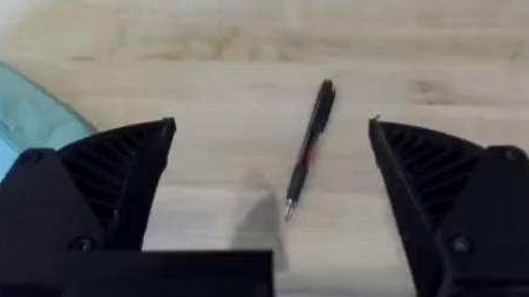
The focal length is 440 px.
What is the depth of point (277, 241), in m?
0.389
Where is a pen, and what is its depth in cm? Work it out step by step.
Position in the image: (325, 100)
Endpoints: (286, 220), (331, 81)
Apparent size = √((331 − 286)² + (220 − 81)²) = 146 px
Physical size ≈ 14.3 cm
Depth = focal length × physical size ÷ apparent size = 440 × 14.3 ÷ 146 = 43.1 cm
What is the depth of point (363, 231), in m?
0.391
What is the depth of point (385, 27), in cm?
48.0
